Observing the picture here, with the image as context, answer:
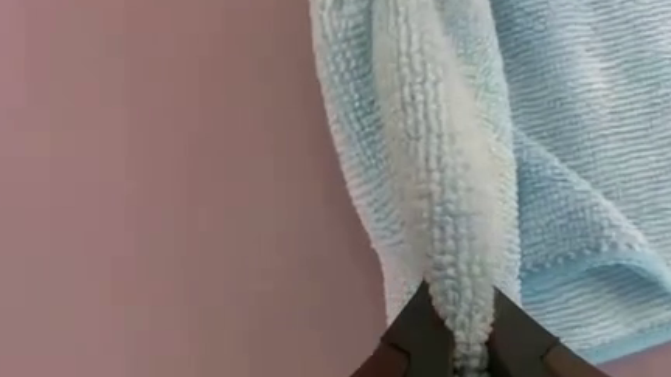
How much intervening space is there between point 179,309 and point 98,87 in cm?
8.2

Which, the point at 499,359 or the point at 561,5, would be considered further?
the point at 561,5

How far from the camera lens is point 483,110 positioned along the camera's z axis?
12.9 cm

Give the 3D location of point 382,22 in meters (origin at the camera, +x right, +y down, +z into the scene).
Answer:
(0.013, -0.044, 0.135)

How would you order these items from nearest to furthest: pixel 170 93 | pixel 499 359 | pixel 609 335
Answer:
pixel 499 359, pixel 609 335, pixel 170 93

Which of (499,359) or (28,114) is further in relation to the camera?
(28,114)

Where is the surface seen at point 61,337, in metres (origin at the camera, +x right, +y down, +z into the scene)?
(-0.085, 0.047, 0.166)

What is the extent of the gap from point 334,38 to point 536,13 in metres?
0.07

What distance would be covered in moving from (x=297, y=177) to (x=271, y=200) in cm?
1.1

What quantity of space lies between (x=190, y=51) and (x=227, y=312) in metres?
0.09

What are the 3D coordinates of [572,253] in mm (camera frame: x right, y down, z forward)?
(66, 18, 132)

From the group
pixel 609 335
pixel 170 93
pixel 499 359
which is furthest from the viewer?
pixel 170 93

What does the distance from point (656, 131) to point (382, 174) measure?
86 millimetres

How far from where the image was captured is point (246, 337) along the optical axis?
6.02 inches

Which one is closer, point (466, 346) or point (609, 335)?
point (466, 346)

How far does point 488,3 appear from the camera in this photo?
14.1cm

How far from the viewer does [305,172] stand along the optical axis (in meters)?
0.16

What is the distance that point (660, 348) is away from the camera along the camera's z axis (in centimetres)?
12.6

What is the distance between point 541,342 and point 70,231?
15.6cm

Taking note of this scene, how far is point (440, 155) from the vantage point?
11.2 centimetres

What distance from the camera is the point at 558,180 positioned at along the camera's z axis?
0.14 m

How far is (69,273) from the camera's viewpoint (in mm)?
171

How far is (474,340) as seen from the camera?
0.08m
